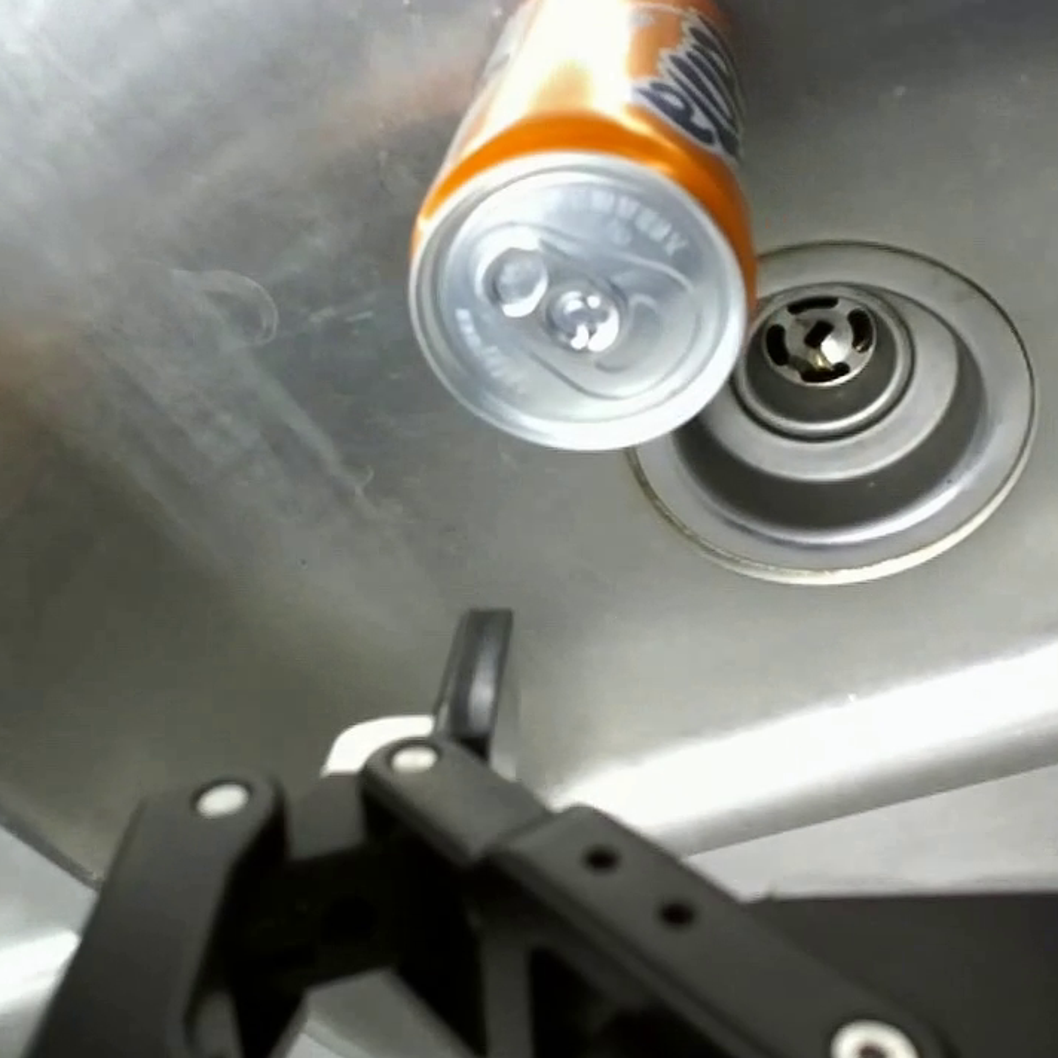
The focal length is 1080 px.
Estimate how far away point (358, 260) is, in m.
0.285
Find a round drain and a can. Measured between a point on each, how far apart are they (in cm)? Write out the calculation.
Round drain: at (847, 458), depth ≈ 34.2 cm
Can: at (583, 262), depth ≈ 16.6 cm
Gap in the image plane ≈ 8.2 cm
Depth gap = 34.2 − 16.6 = 17.6 cm
Straight-line distance = √(gap in the image plane² + depth gap²) = √(8.2² + 17.6²) = 19.4 cm
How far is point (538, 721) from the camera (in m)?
0.392
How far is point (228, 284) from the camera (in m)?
0.291
